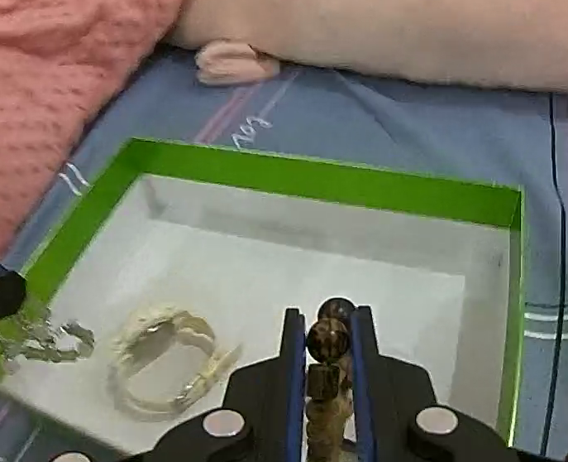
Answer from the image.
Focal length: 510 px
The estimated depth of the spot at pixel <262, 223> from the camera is 37.1 cm.
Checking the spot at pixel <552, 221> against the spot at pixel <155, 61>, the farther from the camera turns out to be the spot at pixel <155, 61>.
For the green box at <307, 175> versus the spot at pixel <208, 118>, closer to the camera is the green box at <307, 175>.
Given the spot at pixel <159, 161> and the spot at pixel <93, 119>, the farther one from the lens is the spot at pixel <93, 119>.
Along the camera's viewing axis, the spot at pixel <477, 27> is 40.8 cm out.
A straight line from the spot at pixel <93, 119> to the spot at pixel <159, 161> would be 18.7 cm long.
